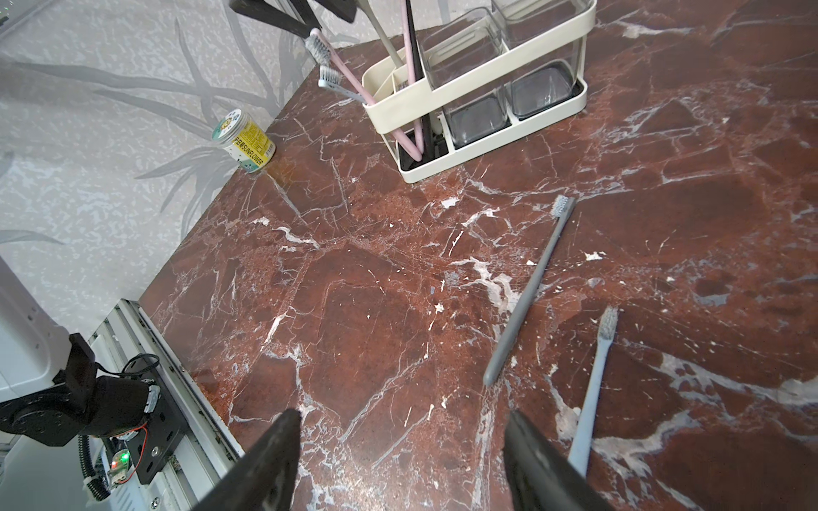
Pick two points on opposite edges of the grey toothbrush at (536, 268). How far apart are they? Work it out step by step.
Physical size ≈ 18.3 cm
Opposite edges: (487, 385), (567, 197)
Size in the image = √((567 - 487)² + (385 - 197)²) = 204 px
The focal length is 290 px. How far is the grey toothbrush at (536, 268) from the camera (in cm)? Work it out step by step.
Distance from the camera = focal length × physical size / size in the image = 290 × 18.3 / 204 = 26.0 cm
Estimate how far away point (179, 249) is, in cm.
59.3
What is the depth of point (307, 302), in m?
0.372
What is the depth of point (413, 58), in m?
0.300
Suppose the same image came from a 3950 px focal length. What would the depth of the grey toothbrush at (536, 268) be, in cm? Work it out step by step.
Distance from the camera = focal length × physical size / size in the image = 3950 × 18.3 / 204 = 354.3 cm
